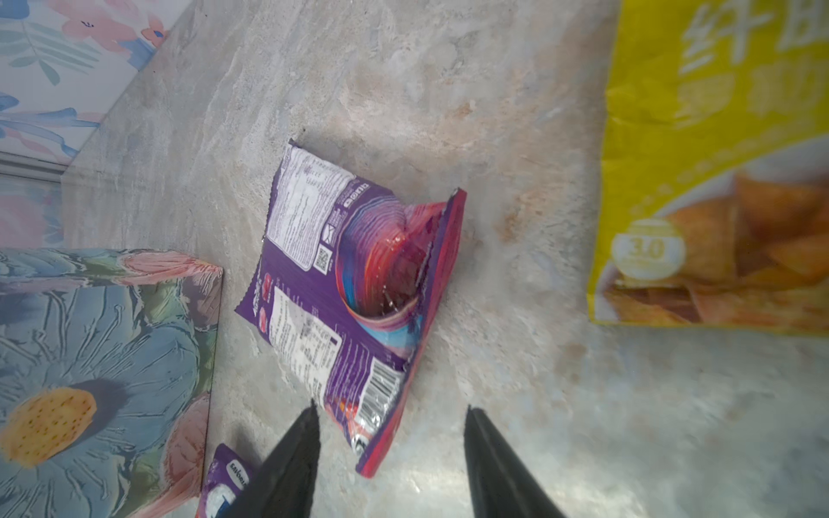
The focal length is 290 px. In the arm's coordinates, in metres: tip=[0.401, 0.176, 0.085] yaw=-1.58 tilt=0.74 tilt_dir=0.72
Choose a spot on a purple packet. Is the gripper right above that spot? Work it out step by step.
Purple packet: pixel (350, 277)
Where the gripper would land: (456, 368)
Gap right in the image ≈ -0.037 m
Gap up in the image ≈ 0.045 m
Image right, in the arm's axes = (cos(yaw), sin(yaw)) = (cos(-1.58), sin(-1.58)) = (-0.009, -1.000)
Image up, in the arm's axes = (-sin(yaw), cos(yaw)) = (1.000, -0.009)
Move = gap right · image right + gap up · image up = -0.037 · (-0.009, -1.000) + 0.045 · (1.000, -0.009) = (0.045, 0.037) m
Target = tip + move = (0.401, 0.176) + (0.045, 0.037) = (0.446, 0.213) m
Distance to move = √(0.045² + 0.037²) = 0.058 m
Lined up (within 0.02 m)? 0.058 ≥ 0.02, so no
